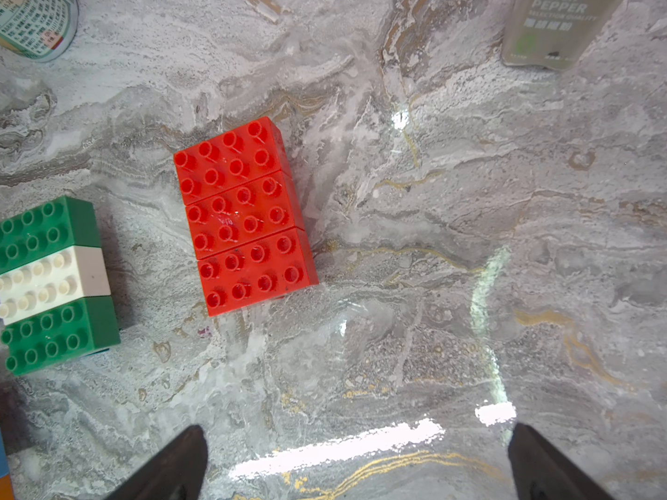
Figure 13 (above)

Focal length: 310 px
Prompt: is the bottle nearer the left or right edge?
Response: left

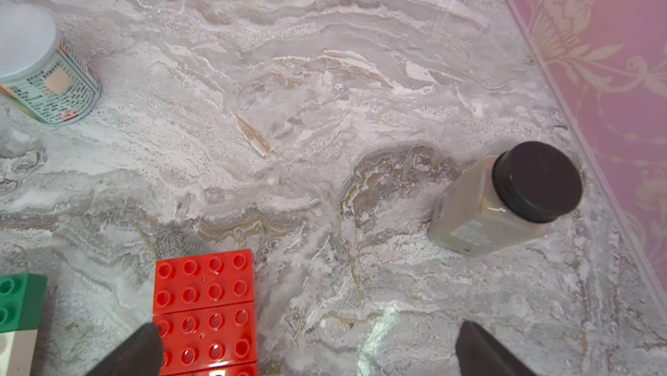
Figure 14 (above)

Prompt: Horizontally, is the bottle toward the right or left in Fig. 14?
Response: right

